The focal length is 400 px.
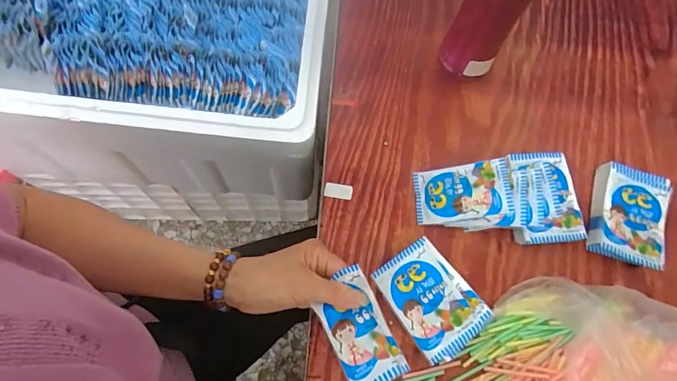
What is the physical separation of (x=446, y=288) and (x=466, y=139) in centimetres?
19.2

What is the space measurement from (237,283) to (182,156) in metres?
0.251

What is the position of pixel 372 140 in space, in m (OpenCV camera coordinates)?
(0.042, -0.062, 0.495)

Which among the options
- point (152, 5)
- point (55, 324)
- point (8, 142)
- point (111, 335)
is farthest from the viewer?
point (152, 5)

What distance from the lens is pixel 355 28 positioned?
1.827 ft

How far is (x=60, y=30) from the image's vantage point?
2.118 ft

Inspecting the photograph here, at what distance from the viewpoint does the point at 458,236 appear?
0.460 m

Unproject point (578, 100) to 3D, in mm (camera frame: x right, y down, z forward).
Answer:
(319, -119, 532)

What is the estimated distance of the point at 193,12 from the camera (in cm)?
64.8

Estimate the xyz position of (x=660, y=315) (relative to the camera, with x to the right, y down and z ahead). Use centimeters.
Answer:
(28.2, 11.0, 35.0)

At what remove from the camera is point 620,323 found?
0.357m

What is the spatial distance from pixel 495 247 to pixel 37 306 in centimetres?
41.9

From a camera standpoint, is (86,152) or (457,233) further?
(86,152)

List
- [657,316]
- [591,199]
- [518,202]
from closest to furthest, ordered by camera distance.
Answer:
[657,316] < [518,202] < [591,199]

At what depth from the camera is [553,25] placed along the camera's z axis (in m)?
0.564

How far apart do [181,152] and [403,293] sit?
1.086 ft

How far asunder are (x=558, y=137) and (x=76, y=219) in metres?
0.547

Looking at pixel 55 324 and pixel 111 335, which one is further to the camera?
pixel 111 335

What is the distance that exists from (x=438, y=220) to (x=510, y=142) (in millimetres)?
148

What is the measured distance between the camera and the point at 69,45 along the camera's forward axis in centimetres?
62.9

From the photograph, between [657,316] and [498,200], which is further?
[498,200]

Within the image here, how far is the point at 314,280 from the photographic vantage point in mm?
358

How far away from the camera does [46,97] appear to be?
18.23 inches
